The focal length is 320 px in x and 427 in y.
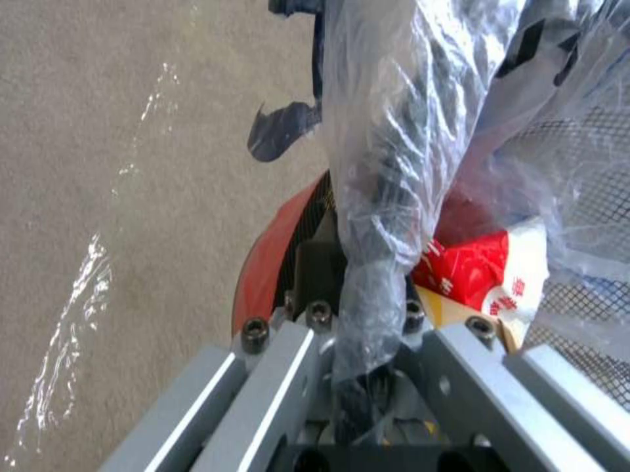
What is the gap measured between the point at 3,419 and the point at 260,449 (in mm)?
428

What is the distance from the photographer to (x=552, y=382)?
0.071 metres

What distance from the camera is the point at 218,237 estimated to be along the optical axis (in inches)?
20.19

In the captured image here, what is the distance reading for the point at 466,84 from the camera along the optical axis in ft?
0.291

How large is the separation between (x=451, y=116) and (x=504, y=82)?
0.233 feet

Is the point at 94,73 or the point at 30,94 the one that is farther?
the point at 94,73

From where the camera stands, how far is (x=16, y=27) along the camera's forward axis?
1.310ft

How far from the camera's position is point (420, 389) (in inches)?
3.60

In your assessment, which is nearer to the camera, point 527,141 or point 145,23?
point 527,141

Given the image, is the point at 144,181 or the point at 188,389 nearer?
the point at 188,389

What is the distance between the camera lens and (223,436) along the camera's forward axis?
6.3cm

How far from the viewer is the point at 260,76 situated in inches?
24.76

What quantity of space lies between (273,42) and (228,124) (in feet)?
0.649

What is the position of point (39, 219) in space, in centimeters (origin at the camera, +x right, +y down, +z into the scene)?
(-33.0, -1.4, 37.7)

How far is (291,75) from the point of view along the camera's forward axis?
0.683m

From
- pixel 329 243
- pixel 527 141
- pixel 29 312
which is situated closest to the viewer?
pixel 329 243

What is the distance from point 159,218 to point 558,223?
1.511ft

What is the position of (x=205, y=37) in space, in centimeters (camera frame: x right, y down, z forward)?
(-19.6, -26.4, 56.7)

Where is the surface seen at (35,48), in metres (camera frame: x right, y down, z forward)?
(-0.360, -0.179, 0.407)

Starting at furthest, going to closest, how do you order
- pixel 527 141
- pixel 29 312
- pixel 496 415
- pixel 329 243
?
pixel 29 312 > pixel 527 141 > pixel 329 243 > pixel 496 415

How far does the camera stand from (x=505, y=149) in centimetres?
16.7

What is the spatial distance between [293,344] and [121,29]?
1.800ft

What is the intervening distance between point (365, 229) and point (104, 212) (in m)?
0.442
